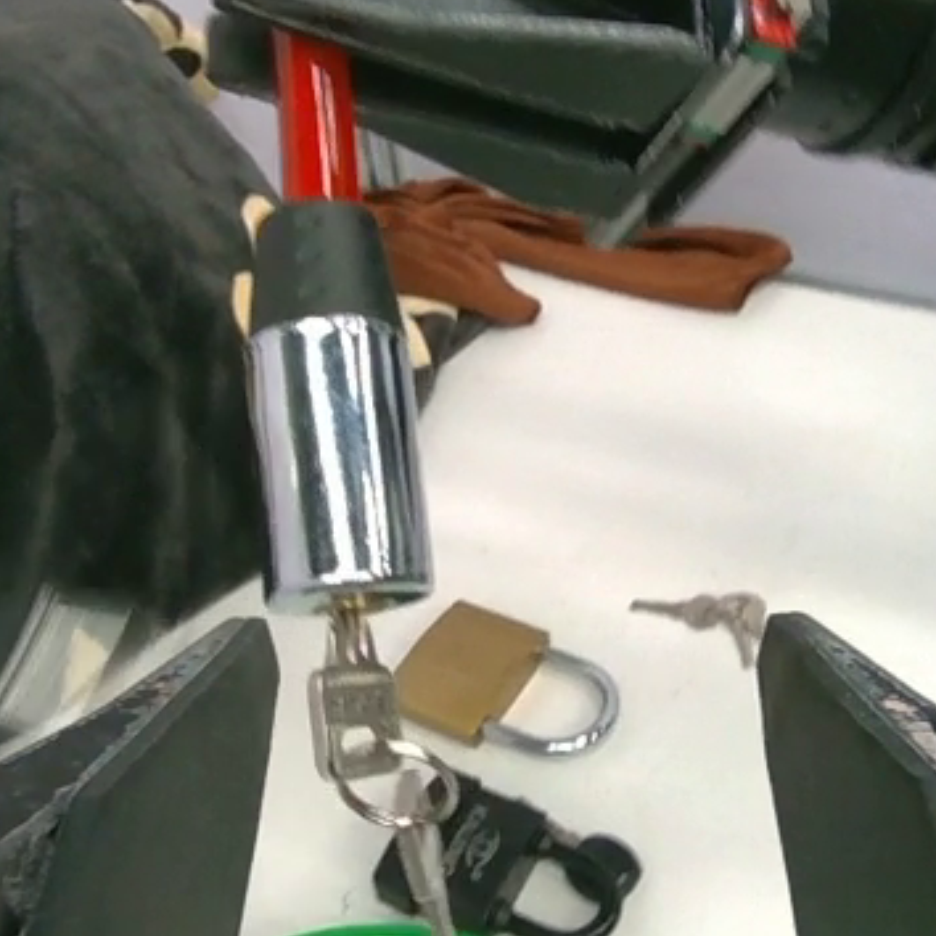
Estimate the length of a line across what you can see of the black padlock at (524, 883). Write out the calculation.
Real span ≈ 4.6 cm
Endpoints: (503, 932), (552, 820)
Span in the image = √((552 − 503)² + (932 − 820)²) = 122 px
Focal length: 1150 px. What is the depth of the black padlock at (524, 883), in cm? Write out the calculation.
Distance = focal length × real span / span in the image = 1150 × 4.6 / 122 = 43.4 cm
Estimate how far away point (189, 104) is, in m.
0.592
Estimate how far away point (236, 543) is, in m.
0.580
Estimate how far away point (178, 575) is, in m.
0.559
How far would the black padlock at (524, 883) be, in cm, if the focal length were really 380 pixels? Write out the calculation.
Distance = focal length × real span / span in the image = 380 × 4.6 / 122 = 14.3 cm
